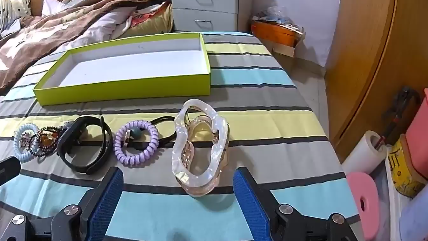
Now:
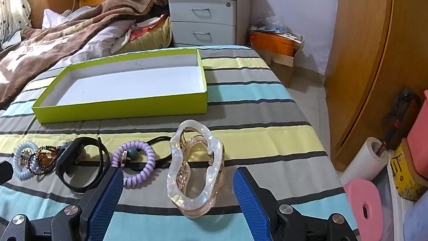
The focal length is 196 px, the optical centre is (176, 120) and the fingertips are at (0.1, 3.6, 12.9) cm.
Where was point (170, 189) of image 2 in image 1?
[174, 166]
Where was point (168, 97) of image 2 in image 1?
[171, 77]
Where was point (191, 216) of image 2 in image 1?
[195, 195]
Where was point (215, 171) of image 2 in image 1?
[220, 148]
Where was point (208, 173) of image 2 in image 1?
[213, 151]
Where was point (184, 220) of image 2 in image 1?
[188, 199]
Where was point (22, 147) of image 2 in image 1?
[23, 129]
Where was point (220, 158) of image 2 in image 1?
[225, 135]
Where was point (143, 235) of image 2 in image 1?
[147, 214]
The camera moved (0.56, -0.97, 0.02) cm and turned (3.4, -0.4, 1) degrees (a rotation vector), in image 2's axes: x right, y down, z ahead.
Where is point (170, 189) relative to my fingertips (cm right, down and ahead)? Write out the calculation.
Match in image 1: (174, 166)
Lens distortion: too large to triangulate
Estimated depth ≈ 14.5 cm
Right of the camera ≈ -0.5 cm
Down from the camera ≈ 5.3 cm
Offset = (right, down, depth) − fingertips = (-0.5, 5.3, 14.5) − (0.1, 3.6, 12.9) = (-0.6, 1.7, 1.6) cm
Between the fingers? no
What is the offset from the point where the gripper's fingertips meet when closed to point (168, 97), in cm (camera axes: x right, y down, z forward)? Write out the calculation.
Match in image 1: (171, 77)
Lens distortion: small
With the camera's turn undone = (171, 77) rotated by (-3.4, 0.4, -1) degrees = (172, 89)
Disparity in y = 89 − 97 = -8 px, too small to triangulate
Estimated depth ≈ 23.7 cm
Right of the camera = (x − centre x) × depth ÷ focal length = (168 − 176) × 23.7 ÷ 196 = -1.0 cm
Down from the camera = (y − centre y) × depth ÷ focal length = (97 − 120) × 23.7 ÷ 196 = -2.8 cm
Offset = (right, down, depth) − fingertips = (-1.0, -2.8, 23.7) − (0.1, 3.6, 12.9) = (-1.1, -6.4, 10.8) cm
Between the fingers? no
